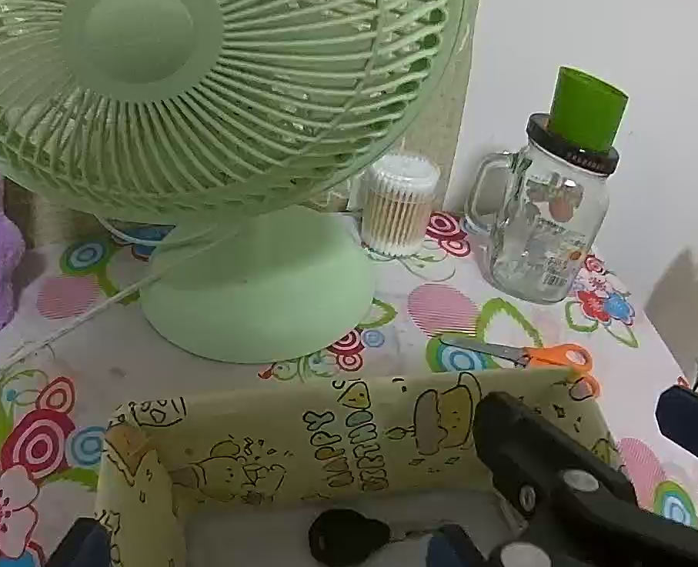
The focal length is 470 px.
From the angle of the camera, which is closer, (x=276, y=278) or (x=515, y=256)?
(x=276, y=278)

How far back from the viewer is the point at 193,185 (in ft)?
0.591

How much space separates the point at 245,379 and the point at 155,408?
0.137 m

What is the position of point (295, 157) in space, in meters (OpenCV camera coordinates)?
(-0.019, -0.051, 0.183)

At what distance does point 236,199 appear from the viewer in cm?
20.0

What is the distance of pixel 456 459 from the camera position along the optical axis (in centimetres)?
20.5

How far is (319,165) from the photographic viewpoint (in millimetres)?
199

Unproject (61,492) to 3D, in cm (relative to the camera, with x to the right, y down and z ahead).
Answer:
(-15.8, 11.1, 20.7)

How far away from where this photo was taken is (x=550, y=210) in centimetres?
32.5

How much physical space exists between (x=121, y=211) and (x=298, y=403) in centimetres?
12.0

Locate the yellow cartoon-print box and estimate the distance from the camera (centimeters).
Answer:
[336, 430], 17.4 centimeters

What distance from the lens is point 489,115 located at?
42.6 cm

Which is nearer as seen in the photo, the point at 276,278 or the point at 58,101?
the point at 58,101

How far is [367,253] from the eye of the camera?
40.0 centimetres

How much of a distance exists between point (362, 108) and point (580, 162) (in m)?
0.200

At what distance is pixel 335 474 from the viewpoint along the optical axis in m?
0.192

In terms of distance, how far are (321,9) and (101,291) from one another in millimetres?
288

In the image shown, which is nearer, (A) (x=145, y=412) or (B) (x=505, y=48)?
(A) (x=145, y=412)
